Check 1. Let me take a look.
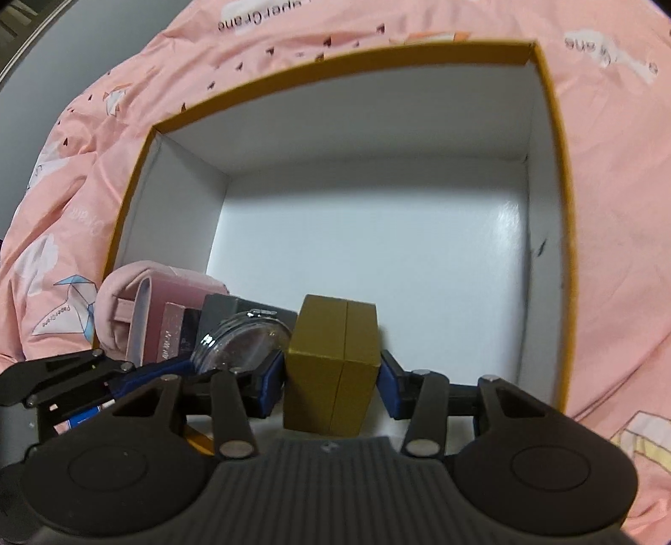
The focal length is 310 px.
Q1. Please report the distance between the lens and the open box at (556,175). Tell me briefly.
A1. The camera is 100mm from the open box at (556,175).

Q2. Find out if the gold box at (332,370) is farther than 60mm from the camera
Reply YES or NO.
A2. YES

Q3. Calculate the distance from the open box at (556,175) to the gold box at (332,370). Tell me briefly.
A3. About 121mm.

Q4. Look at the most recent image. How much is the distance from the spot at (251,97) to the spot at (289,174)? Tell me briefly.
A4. 108mm or so.

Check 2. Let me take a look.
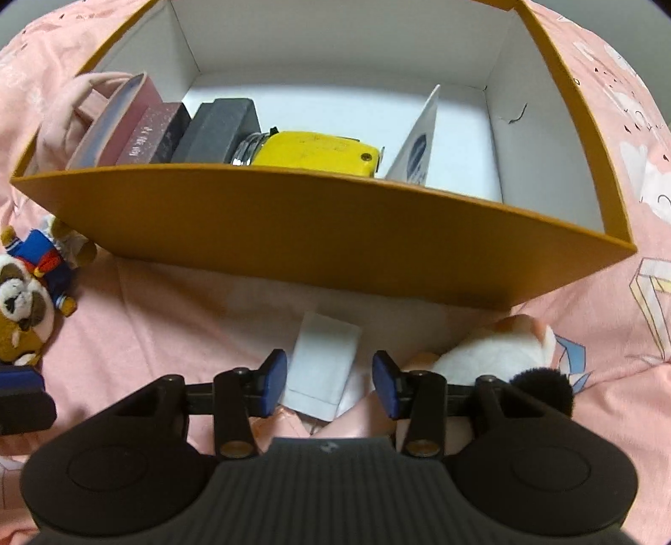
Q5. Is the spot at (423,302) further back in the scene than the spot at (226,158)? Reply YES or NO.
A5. YES

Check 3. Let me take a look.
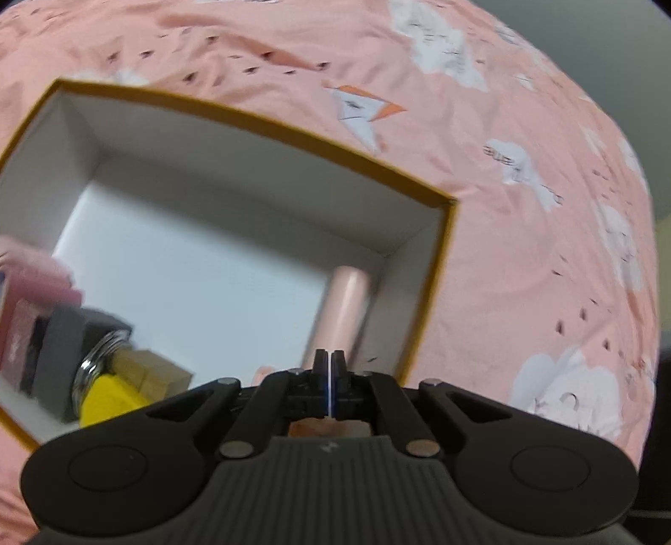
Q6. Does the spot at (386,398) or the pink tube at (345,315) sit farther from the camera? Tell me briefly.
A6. My answer is the pink tube at (345,315).

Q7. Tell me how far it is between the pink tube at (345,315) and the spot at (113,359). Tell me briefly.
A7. Looks like 175mm.

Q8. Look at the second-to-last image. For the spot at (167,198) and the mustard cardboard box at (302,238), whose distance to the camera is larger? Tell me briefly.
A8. Probably the mustard cardboard box at (302,238).

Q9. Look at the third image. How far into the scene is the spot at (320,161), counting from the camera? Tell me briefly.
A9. Maybe 172mm.

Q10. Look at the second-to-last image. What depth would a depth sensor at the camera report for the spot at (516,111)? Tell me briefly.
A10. Roughly 183mm from the viewpoint.

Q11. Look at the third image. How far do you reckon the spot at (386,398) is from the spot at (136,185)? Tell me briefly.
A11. Estimated: 271mm.

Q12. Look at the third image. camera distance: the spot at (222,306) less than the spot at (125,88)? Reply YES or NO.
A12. NO

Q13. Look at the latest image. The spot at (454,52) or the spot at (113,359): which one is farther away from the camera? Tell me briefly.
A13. It's the spot at (454,52).

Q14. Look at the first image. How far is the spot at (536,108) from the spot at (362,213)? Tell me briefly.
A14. Somewhere around 152mm.

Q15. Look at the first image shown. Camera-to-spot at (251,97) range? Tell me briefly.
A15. I'd say 178mm.

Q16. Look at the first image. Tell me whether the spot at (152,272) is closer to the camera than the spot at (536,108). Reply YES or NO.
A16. NO

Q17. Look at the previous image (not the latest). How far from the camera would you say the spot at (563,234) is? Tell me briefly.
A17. Roughly 88mm.

